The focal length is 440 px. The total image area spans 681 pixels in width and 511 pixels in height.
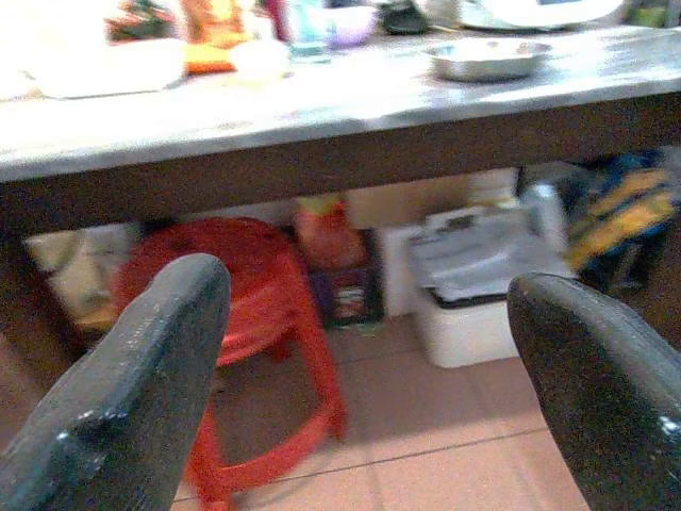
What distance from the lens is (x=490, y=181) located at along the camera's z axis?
111.8cm

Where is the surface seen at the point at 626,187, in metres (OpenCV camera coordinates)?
(0.616, -0.146, 0.935)

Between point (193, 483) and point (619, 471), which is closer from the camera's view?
point (619, 471)

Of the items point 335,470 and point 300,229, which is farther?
point 300,229

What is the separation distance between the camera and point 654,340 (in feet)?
0.223

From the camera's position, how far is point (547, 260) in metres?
0.981

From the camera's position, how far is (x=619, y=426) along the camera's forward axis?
0.065m

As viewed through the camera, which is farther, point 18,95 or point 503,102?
point 18,95

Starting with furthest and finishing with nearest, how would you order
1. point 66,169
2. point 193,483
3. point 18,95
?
point 193,483
point 18,95
point 66,169

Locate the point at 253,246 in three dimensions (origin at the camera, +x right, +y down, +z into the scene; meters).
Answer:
(-0.163, -0.014, 0.764)

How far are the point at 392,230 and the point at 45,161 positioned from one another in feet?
2.540

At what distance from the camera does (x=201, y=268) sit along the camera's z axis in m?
0.087

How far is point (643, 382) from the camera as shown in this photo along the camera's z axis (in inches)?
2.44

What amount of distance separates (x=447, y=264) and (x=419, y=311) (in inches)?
6.35

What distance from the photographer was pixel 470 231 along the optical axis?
106.1cm

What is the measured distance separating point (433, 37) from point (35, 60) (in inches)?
28.04

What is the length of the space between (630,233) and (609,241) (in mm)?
51

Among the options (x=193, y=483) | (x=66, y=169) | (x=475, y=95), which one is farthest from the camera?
(x=193, y=483)

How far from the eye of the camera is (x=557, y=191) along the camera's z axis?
1.189 meters

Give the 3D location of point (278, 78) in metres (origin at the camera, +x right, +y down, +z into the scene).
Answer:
(-0.100, -0.262, 0.637)

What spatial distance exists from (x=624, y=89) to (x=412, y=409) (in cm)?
75.3

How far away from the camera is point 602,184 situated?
1.035 m

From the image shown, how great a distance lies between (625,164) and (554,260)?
0.268 meters
